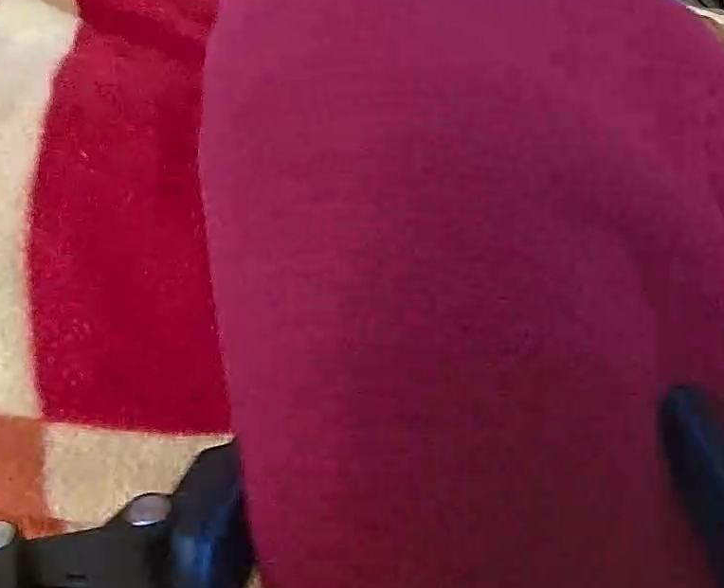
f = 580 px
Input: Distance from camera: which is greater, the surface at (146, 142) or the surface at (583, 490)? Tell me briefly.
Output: The surface at (146, 142), it's more distant.
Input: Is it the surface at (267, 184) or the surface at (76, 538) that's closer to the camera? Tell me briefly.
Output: That's the surface at (76, 538).
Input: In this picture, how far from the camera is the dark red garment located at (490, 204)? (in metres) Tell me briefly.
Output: Close to 0.100 m.
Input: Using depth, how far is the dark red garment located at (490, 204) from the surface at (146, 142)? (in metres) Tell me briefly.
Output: approx 0.095 m
